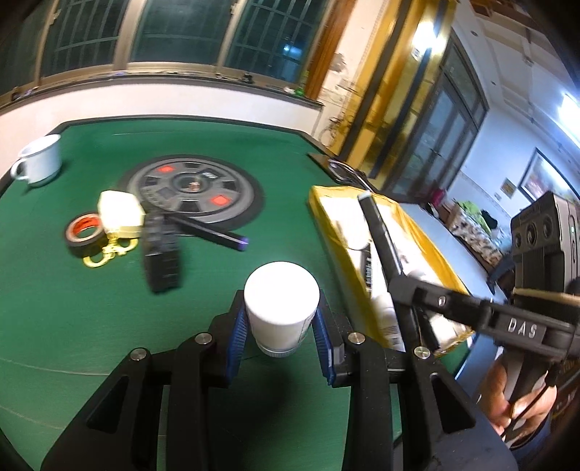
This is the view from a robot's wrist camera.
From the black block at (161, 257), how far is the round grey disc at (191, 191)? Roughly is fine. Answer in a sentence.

A string stretched from the black block at (161, 257) to the round grey disc at (191, 191) would measure 17 cm.

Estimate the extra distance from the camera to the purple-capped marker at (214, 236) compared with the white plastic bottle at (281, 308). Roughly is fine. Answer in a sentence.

Along the optical axis, the purple-capped marker at (214, 236) lies beyond the white plastic bottle at (281, 308) by 15 cm.

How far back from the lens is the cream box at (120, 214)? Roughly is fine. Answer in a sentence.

The camera's distance to the cream box at (120, 214) comes out to 19 cm.

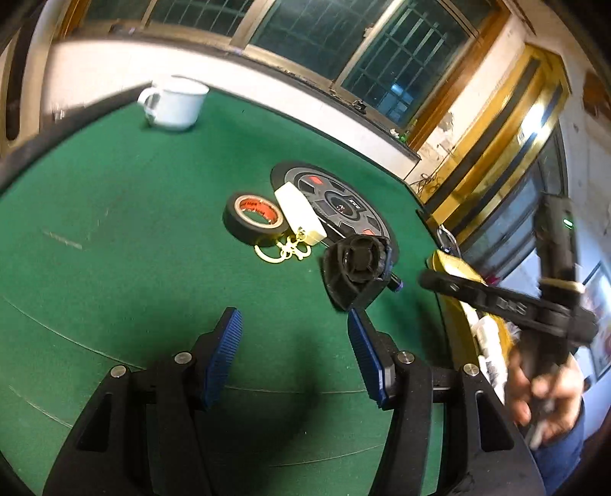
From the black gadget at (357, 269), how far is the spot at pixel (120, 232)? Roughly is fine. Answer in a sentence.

A string stretched from the black gadget at (357, 269) to the spot at pixel (120, 232) would measure 19 cm.

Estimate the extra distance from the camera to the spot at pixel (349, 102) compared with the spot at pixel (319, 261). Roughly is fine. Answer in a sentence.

Along the optical axis, the spot at pixel (349, 102) lies beyond the spot at pixel (319, 261) by 98 cm.

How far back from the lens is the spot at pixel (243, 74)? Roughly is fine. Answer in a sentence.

The camera's distance to the spot at pixel (243, 74) comes out to 97 cm.

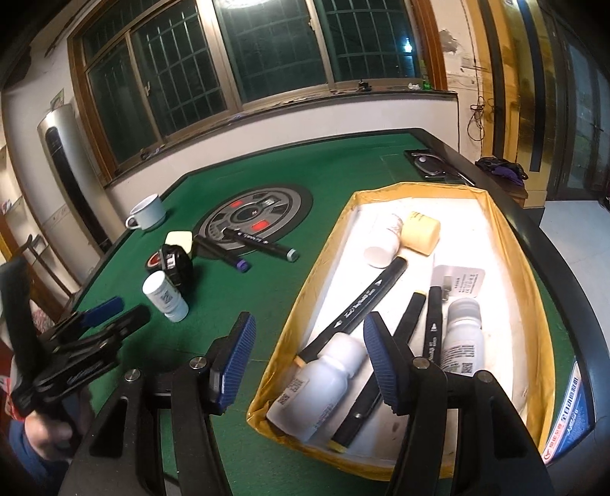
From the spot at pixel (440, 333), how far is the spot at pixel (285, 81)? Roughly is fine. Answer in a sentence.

A string stretched from the spot at pixel (440, 333) to the spot at pixel (285, 81) would measure 159 cm.

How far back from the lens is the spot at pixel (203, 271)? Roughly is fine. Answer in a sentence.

The camera's distance to the spot at pixel (203, 271) comes out to 30 cm.

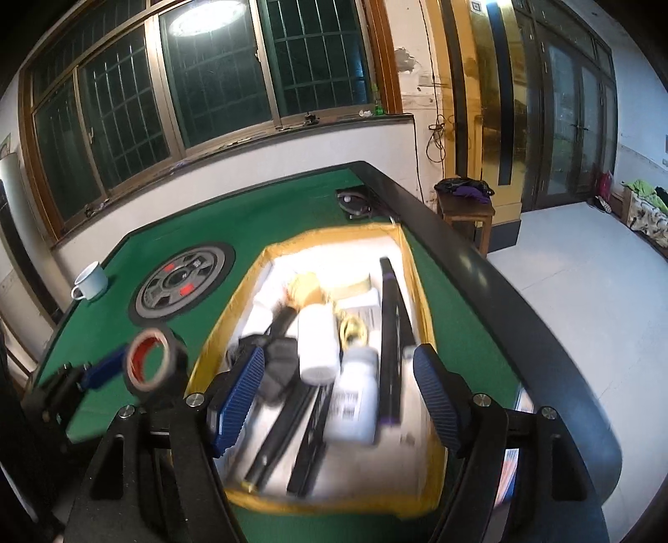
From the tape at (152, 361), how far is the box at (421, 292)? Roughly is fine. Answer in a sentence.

A string stretched from the tape at (152, 361) to the box at (421, 292) would measure 32 cm.

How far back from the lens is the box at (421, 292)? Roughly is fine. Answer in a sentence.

The camera's distance to the box at (421, 292) comes out to 20 cm.

